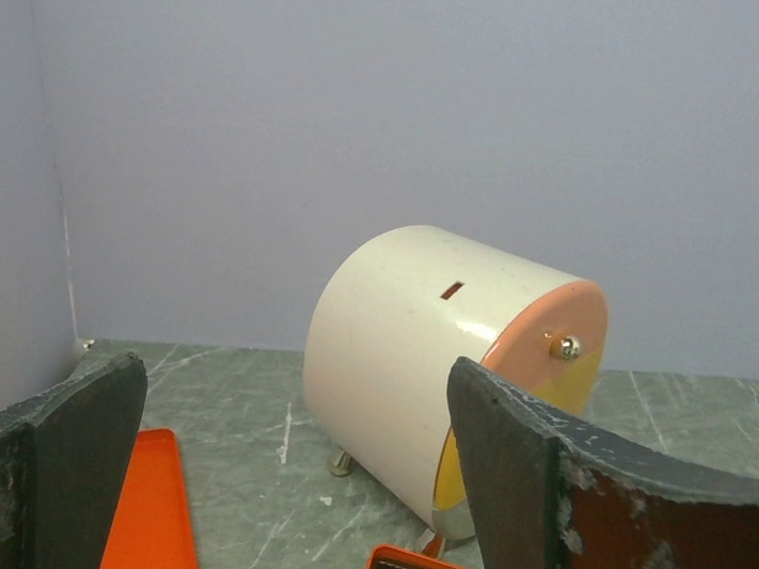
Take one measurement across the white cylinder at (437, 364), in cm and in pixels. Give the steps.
Real size ≈ 22.5 cm
Opposite edges: (355, 458), (528, 261)
Size in pixels = √((528 − 355)² + (458 − 261)²) = 262 px
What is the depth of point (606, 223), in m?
0.69
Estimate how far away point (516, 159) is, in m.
0.66
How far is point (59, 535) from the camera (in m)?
0.10
